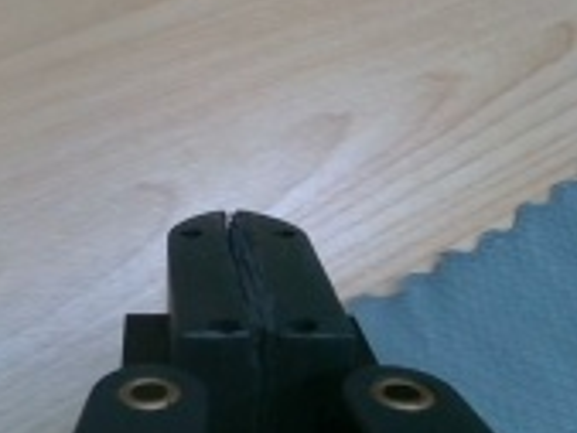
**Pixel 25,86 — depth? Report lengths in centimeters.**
16.7 cm

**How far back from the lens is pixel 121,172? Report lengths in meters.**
0.163 m

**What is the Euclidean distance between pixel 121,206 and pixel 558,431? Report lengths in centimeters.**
10.3 cm

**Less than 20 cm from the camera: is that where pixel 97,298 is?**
yep

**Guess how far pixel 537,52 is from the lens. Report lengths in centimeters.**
22.1 cm

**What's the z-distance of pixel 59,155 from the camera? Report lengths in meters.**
0.160 m

